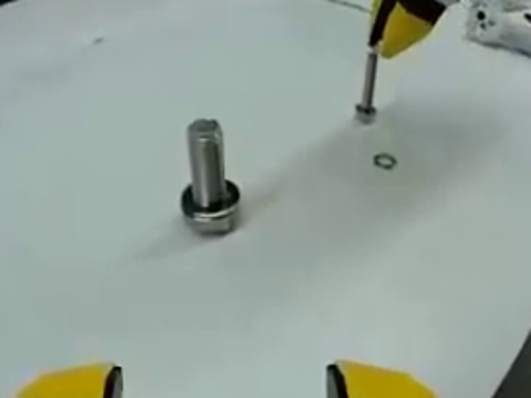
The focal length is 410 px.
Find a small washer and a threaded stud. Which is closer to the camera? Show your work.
Small washer: at (385, 162), depth ≈ 29.7 cm
Threaded stud: at (209, 172), depth ≈ 23.0 cm
Depths: 23.0 < 29.7
Answer: threaded stud
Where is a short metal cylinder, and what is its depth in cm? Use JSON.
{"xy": [367, 82], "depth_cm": 32.6}
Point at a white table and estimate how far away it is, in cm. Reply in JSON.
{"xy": [0, 198], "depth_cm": 29.0}
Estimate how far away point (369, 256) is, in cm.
23.0
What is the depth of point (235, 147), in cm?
32.4
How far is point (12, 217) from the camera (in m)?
0.272
